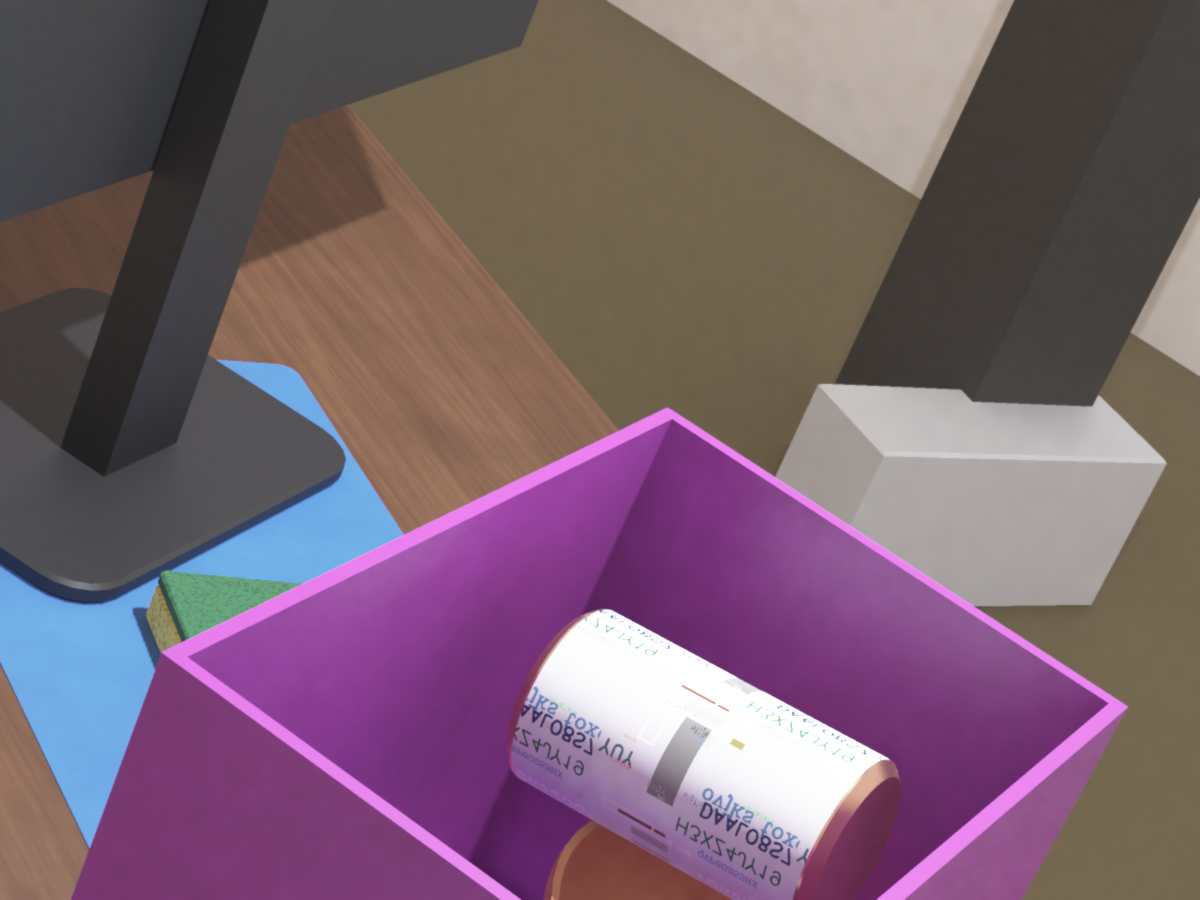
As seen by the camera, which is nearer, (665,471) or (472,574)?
(472,574)

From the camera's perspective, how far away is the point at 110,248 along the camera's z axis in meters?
1.59

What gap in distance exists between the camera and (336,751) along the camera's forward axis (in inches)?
41.51

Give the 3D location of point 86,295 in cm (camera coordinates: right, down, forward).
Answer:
(-24.6, -7.4, 151.4)

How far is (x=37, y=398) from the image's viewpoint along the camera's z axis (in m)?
1.42

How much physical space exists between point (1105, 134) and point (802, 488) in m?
0.50

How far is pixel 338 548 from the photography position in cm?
142.3

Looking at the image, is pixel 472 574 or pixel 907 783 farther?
pixel 907 783

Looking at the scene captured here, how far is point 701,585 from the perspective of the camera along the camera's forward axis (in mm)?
1164

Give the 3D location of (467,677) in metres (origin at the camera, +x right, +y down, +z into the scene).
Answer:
(-0.047, 0.081, 1.122)

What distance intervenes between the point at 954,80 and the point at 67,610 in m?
3.35

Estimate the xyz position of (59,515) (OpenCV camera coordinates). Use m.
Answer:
(-0.230, 0.028, 1.344)

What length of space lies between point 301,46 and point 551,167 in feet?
9.46

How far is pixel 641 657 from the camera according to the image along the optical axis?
1.06m

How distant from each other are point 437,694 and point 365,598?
0.369 ft

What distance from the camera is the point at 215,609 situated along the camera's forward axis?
130.1cm

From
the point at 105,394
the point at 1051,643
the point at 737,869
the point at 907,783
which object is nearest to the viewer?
the point at 737,869

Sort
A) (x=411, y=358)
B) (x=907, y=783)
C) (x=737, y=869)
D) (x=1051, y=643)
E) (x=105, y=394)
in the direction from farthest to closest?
(x=1051, y=643) > (x=411, y=358) > (x=105, y=394) > (x=907, y=783) > (x=737, y=869)

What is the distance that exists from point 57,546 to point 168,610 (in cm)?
6.1

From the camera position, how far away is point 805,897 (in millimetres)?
1028

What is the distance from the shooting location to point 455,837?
1.21 meters

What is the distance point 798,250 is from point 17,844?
316.3 cm
